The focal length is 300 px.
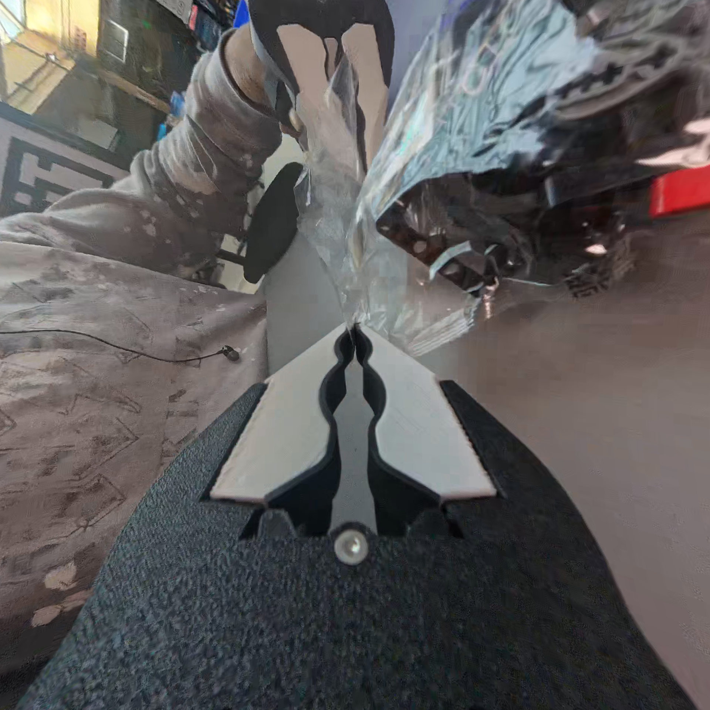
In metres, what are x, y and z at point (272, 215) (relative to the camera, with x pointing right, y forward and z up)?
(-0.108, 0.391, 0.183)

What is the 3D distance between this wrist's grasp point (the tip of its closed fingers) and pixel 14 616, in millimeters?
295

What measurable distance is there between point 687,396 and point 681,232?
50 mm

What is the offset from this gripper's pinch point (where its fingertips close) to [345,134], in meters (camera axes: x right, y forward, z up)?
(-0.005, 0.008, 0.104)

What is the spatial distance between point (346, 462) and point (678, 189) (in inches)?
7.42

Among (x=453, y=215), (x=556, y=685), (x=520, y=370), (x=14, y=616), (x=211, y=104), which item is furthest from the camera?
(x=211, y=104)

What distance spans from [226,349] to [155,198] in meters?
0.228

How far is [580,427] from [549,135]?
0.088 meters

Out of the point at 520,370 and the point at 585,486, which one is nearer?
the point at 585,486

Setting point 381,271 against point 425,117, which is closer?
point 425,117

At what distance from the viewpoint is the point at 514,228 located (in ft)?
0.296

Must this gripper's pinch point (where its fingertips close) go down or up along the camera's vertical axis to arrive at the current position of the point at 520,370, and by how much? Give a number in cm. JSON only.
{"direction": "down", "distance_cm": 2.1}

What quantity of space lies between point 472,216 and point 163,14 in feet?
21.922

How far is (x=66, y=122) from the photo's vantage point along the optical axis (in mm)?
4191

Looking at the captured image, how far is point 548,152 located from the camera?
70 millimetres

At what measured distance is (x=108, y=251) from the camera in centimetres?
36.4

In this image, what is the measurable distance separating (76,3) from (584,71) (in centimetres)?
758.3

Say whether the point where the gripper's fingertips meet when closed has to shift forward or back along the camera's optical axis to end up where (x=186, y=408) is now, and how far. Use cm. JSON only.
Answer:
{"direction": "forward", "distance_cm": 13.2}

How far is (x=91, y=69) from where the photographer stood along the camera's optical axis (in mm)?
4558

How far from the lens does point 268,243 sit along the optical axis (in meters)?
0.391

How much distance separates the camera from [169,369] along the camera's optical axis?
11.56 inches

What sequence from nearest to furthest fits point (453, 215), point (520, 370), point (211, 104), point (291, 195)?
point (453, 215), point (520, 370), point (211, 104), point (291, 195)

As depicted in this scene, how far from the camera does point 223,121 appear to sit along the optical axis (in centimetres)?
29.1

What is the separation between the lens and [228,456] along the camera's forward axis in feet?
0.235

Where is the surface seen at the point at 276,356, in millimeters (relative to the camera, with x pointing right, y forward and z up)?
(-87, 331, -1)

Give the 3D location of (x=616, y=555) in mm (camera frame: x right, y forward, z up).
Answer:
(78, 89, -60)

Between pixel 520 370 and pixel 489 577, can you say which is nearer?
pixel 489 577
